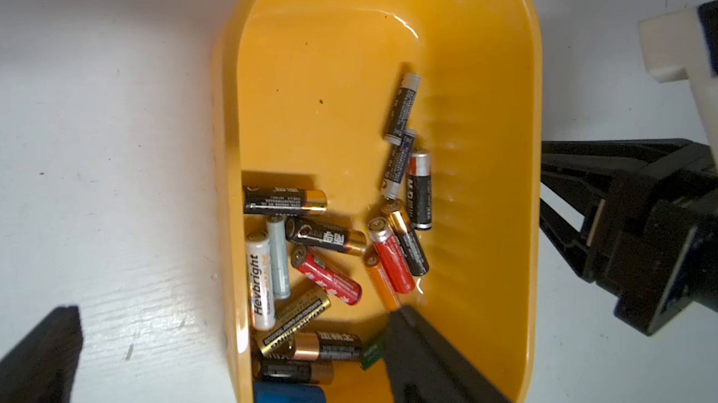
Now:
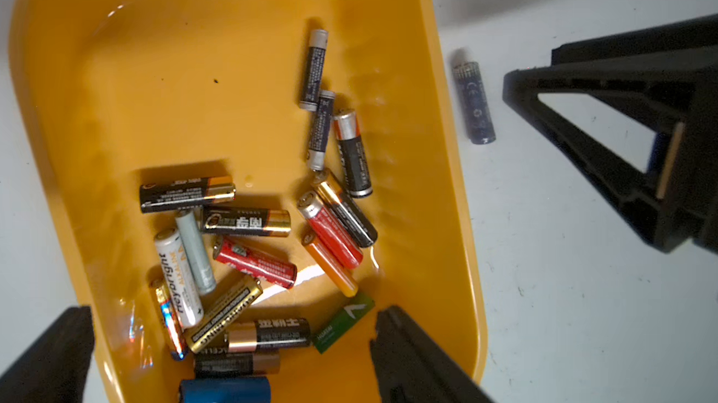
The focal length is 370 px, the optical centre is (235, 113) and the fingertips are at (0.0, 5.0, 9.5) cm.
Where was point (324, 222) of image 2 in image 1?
[391, 248]
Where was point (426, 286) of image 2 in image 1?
[469, 313]
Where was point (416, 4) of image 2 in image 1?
[529, 72]
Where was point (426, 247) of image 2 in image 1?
[477, 281]
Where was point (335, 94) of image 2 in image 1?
[416, 133]
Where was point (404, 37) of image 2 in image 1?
[504, 97]
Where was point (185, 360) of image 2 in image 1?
[255, 361]
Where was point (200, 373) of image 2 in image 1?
[265, 376]
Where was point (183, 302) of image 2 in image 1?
[264, 304]
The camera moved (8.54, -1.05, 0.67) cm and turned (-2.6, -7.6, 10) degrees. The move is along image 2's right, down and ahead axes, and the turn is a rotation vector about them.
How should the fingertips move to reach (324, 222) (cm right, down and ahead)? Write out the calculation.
In image 1: (391, 248)
Lens distortion: small
Corrected for the turn = (391, 248) rotated by (2.6, 7.6, -10) degrees = (471, 203)
Parallax in x = 471 - 324 = 147 px
Pixels from centre = 471 - 235 = 236 px
Depth = (focal length * move right - pixels from centre * move ahead) / parallax = (370 * 8.54 - 236 * 0.67) / 147 = (3159.8 - 158.12) / 147 = 3001.68 / 147 = 20.4 cm
Right of the camera: about 4.9 cm
Down from the camera: about 5.7 cm
Offset = (right, down, depth) - fingertips = (4.9, 5.7, 20.4) - (0.0, 5.0, 9.5) = (4.9, 0.7, 10.9) cm
Would the fingertips close on that exact spot? no
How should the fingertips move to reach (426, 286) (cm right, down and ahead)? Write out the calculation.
In image 1: (469, 313)
Lens distortion: small
Corrected for the turn = (469, 313) rotated by (2.6, 7.6, -10) degrees = (572, 260)
Parallax in x = 572 - 426 = 146 px
Pixels from centre = 572 - 235 = 337 px
Depth = (focal length * move right - pixels from centre * move ahead) / parallax = (370 * 8.54 - 337 * 0.67) / 146 = (3159.8 - 225.79) / 146 = 2934.01 / 146 = 20.1 cm
Right of the camera: about 10.4 cm
Down from the camera: about 8.8 cm
Offset = (right, down, depth) - fingertips = (10.4, 8.8, 20.1) - (0.0, 5.0, 9.5) = (10.4, 3.8, 10.6) cm
Would the fingertips close on that exact spot? no
